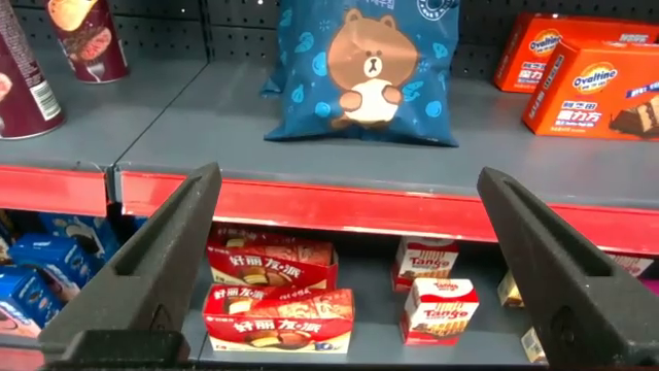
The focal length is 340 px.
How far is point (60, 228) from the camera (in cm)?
61.8
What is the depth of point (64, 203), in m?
0.312
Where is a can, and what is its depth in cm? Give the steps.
Position in the image: (80, 17)
Edges: (61, 46), (114, 29)
Span in pixels = sqrt((114 - 61)^2 + (46 - 29)^2) = 56 px
Real span: about 6.6 cm
Distance = focal length * real span / span in pixels = 340 * 6.6 / 56 = 40.1 cm
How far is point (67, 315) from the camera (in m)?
0.065
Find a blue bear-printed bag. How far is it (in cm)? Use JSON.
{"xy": [360, 76], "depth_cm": 31.4}
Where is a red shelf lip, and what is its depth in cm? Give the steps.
Position in the image: (39, 190)
Edges: (51, 211), (55, 169)
Span in pixels = sqrt((55 - 51)^2 + (211 - 169)^2) = 42 px
Real span: about 4.1 cm
Distance = focal length * real span / span in pixels = 340 * 4.1 / 42 = 33.2 cm
